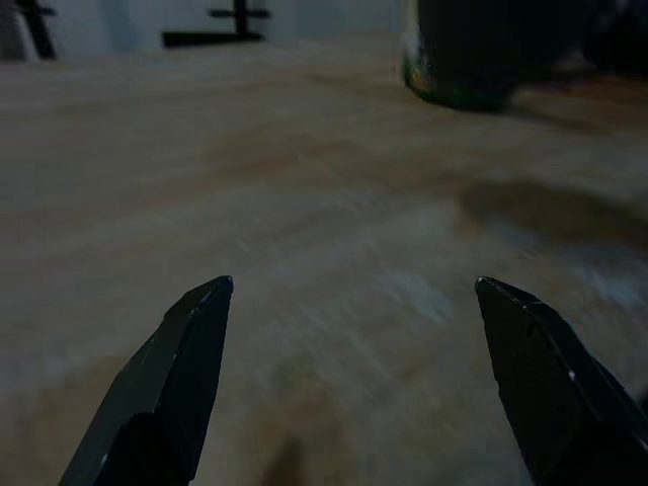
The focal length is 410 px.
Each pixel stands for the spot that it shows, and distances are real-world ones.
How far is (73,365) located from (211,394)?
0.332ft

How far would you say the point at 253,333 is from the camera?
16.9cm

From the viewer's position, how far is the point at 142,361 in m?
0.071

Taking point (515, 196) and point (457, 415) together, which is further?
point (515, 196)

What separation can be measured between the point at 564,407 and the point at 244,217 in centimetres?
19.8

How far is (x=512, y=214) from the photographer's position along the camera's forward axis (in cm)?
25.3

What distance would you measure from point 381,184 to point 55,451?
0.727ft

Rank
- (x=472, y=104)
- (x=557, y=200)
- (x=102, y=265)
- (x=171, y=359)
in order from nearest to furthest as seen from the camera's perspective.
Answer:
(x=171, y=359)
(x=102, y=265)
(x=557, y=200)
(x=472, y=104)

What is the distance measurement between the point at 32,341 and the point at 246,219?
118 mm

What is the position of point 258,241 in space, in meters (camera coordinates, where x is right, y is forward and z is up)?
(-0.039, 0.221, -0.004)

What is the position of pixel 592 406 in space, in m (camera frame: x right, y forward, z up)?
(0.042, 0.064, -0.028)

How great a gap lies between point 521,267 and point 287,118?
0.252 metres

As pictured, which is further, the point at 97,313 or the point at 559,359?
the point at 97,313

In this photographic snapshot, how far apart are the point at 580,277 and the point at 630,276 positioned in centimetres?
2.7

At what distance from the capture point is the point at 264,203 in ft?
0.836

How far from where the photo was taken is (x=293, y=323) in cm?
17.4

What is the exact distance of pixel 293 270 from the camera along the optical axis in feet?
0.664

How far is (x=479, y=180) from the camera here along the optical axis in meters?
0.290

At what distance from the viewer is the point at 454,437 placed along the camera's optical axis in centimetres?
13.5

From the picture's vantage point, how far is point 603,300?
19.2 cm

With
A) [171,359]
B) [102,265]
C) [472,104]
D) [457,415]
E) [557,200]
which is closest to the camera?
[171,359]

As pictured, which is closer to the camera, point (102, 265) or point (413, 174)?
point (102, 265)

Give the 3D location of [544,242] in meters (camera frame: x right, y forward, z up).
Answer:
(0.121, 0.229, -0.005)
